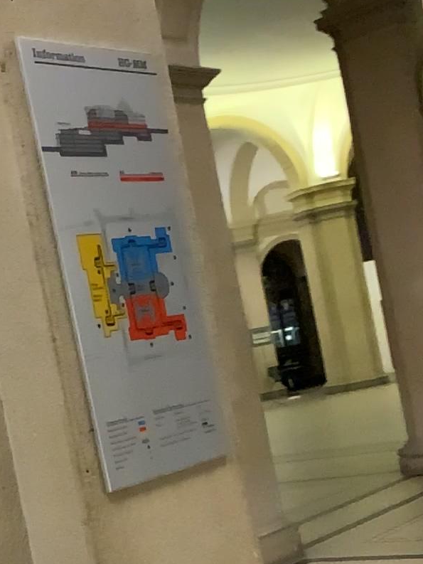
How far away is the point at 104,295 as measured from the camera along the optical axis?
2.30 m

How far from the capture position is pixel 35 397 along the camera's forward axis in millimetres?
2244

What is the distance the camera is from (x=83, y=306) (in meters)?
2.25

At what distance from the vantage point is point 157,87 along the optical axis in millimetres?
2567

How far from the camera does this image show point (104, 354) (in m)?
2.27

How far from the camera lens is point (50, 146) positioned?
2.29 metres

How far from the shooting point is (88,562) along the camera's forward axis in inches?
85.2

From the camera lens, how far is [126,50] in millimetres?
2520
